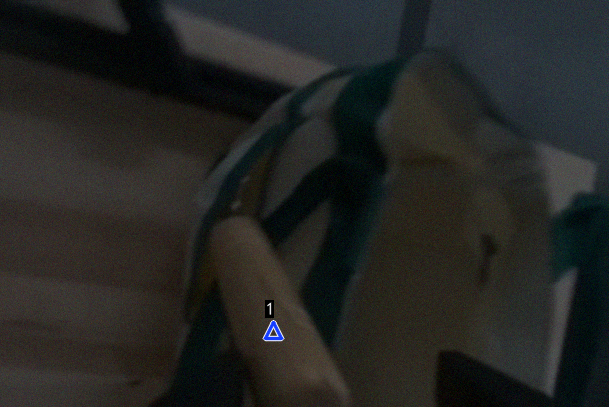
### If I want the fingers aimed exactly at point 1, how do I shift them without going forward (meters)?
0.015 to the left, 0.007 up

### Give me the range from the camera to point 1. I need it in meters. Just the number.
0.110

